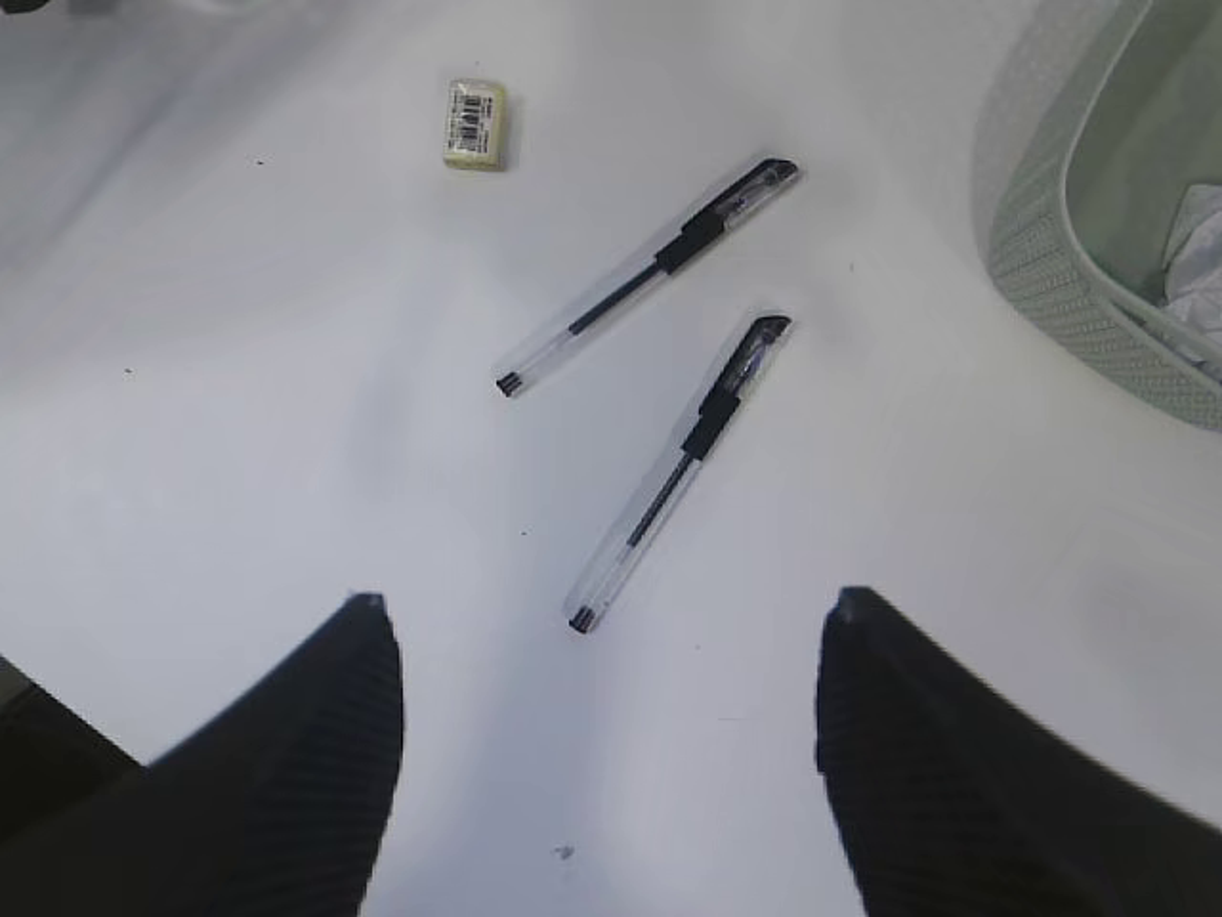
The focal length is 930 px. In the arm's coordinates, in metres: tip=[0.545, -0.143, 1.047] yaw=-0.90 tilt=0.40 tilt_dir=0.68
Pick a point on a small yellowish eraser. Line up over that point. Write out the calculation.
Small yellowish eraser: pixel (478, 113)
Going straight down, the gripper lands at: (595, 465)
Error right in the image ≈ -0.047 m
Error up in the image ≈ 0.142 m
Image right, in the arm's axes = (cos(yaw), sin(yaw)) = (cos(-0.90), sin(-0.90)) = (0.622, -0.783)
Image up, in the arm's axes = (-sin(yaw), cos(yaw)) = (0.783, 0.622)
Move = error right × image right + error up × image up = -0.047 × (0.622, -0.783) + 0.142 × (0.783, 0.622) = (0.082, 0.125) m
Goal = tip + move = (0.545, -0.143) + (0.082, 0.125) = (0.627, -0.018) m
Distance to move = √(0.082² + 0.125²) = 0.149 m
Lined up before the move (within 0.02 m)? 0.149 ≥ 0.02, so no
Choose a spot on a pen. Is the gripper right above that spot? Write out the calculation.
Pen: pixel (621, 553)
Going straight down, the gripper lands at: (595, 465)
Error right in the image ≈ 0.010 m
Error up in the image ≈ -0.035 m
Image right, in the arm's axes = (cos(yaw), sin(yaw)) = (cos(-0.90), sin(-0.90)) = (0.622, -0.783)
Image up, in the arm's axes = (-sin(yaw), cos(yaw)) = (0.783, 0.622)
Move = error right × image right + error up × image up = 0.010 × (0.622, -0.783) + (-0.035) × (0.783, 0.622) = (-0.021, -0.030) m
Goal = tip + move = (0.545, -0.143) + (-0.021, -0.030) = (0.524, -0.173) m
Distance to move = √((-0.021)² + (-0.030)²) = 0.037 m
Lined up (within 0.02 m)? 0.037 ≥ 0.02, so no
